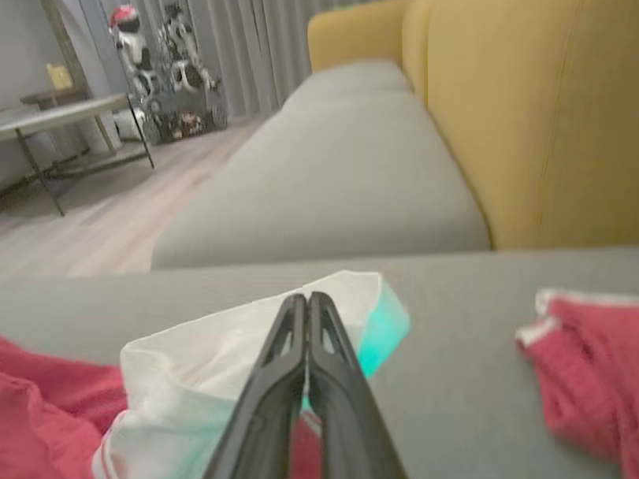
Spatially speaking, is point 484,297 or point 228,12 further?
point 228,12

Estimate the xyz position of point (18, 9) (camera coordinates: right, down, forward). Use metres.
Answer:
(-2.151, -1.649, 2.748)

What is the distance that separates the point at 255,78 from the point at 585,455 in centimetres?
385.3

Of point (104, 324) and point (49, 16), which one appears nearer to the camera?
point (104, 324)

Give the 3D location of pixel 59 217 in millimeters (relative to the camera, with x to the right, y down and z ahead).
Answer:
(-1334, -113, 1940)

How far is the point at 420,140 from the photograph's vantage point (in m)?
0.877

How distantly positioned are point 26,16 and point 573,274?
378.2cm

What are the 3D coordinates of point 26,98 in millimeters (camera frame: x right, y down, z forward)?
(-1970, -950, 2572)

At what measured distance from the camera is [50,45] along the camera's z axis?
2990 millimetres

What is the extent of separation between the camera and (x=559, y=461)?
20.0 centimetres

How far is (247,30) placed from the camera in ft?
11.391

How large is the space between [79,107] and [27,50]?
1250 millimetres

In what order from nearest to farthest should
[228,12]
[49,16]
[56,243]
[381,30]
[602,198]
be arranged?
[602,198] → [56,243] → [381,30] → [49,16] → [228,12]

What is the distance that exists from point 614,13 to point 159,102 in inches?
130.97

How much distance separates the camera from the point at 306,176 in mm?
734

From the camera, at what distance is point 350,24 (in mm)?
2601

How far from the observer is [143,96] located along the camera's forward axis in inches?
131.92

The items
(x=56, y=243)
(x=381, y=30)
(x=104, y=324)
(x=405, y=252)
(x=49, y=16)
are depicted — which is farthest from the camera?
(x=49, y=16)

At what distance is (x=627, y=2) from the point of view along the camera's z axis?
37.9 centimetres

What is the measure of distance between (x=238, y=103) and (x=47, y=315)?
3629mm

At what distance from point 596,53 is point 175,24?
11.281 feet

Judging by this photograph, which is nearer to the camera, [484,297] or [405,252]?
[484,297]

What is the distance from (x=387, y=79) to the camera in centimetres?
180.8
